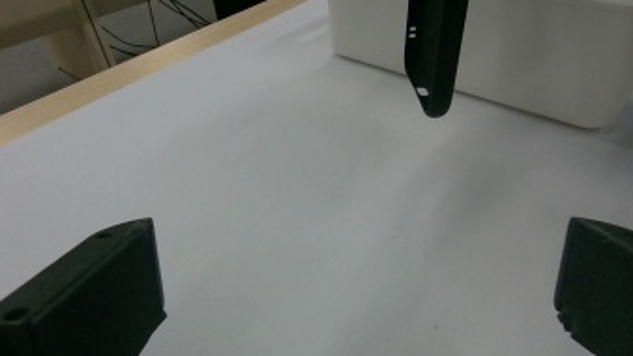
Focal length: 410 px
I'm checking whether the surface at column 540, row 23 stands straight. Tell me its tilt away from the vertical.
3°
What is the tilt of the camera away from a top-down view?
49°
